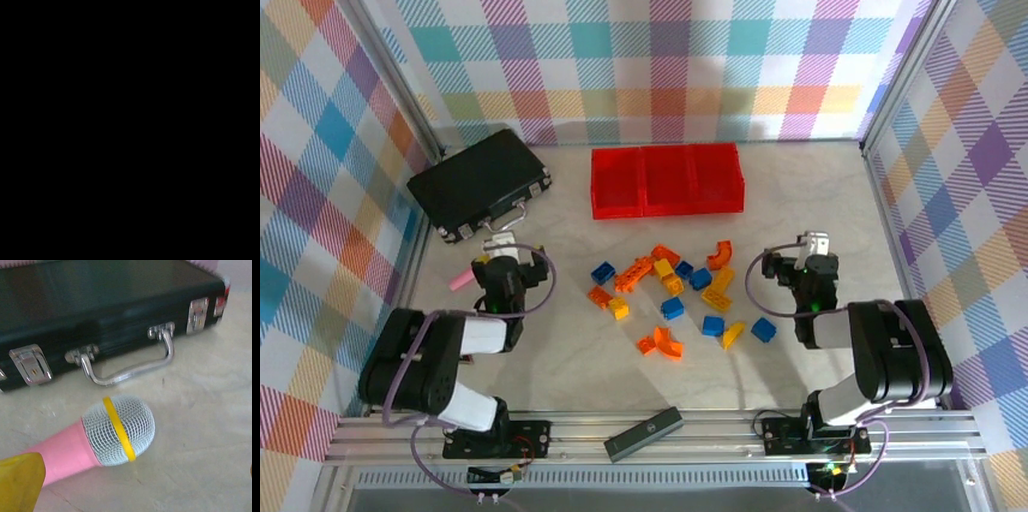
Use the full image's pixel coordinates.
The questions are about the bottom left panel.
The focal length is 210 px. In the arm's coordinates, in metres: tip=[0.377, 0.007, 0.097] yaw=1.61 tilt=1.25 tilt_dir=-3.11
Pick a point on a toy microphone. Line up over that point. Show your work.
Toy microphone: pixel (118, 429)
Spot straight below the gripper: (145, 511)
Offset right in the picture ≈ -0.018 m
Offset up in the picture ≈ 0.035 m
Picture right, in the arm's axes = (cos(yaw), sin(yaw)) = (cos(1.61), sin(1.61)) = (-0.039, 0.999)
Picture up, in the arm's axes = (-sin(yaw), cos(yaw)) = (-0.999, -0.039)
Move = offset right * picture right + offset up * picture up = -0.018 * (-0.039, 0.999) + 0.035 * (-0.999, -0.039) = (-0.034, -0.019) m
New position = tip + move = (0.377, 0.007) + (-0.034, -0.019) = (0.343, -0.012) m
Distance to move = sqrt((-0.034)^2 + (-0.019)^2) = 0.039 m
Lined up before moving (within 0.02 m)? 0.039 >= 0.02, so no
